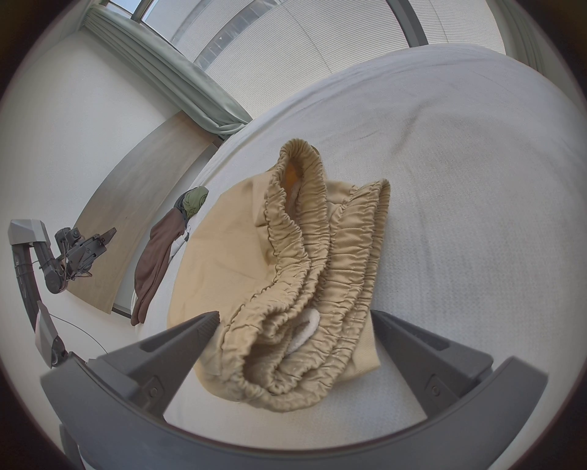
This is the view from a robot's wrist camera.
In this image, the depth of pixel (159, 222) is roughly 48.1 centimeters.
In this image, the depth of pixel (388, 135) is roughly 13.8 centimeters.
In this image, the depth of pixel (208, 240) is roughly 19.7 centimeters.
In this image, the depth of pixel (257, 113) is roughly 106.6 centimeters.
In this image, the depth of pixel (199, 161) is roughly 105.0 centimeters.
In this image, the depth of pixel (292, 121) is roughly 36.5 centimeters.
